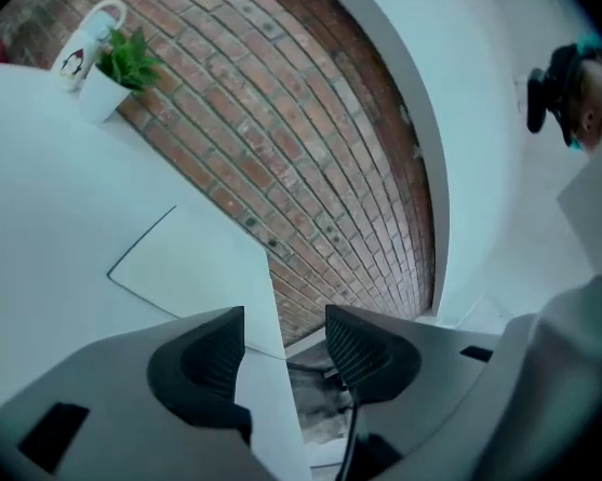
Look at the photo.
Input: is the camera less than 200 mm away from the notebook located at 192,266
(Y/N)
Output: N
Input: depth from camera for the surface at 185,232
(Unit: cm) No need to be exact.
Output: Roughly 27 cm
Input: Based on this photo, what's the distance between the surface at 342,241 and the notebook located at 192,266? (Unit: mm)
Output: Roughly 551 mm
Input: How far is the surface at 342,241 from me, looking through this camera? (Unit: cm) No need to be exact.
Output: Roughly 66 cm
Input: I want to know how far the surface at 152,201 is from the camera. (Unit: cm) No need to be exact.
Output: Roughly 23 cm
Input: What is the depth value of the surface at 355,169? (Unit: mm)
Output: Roughly 516 mm
